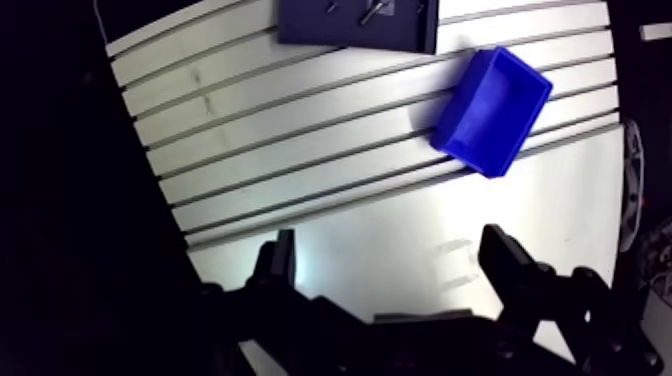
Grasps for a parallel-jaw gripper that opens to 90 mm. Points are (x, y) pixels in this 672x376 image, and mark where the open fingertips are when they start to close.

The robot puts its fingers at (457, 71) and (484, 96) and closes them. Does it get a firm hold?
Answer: Yes

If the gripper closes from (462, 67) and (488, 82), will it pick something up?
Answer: Yes

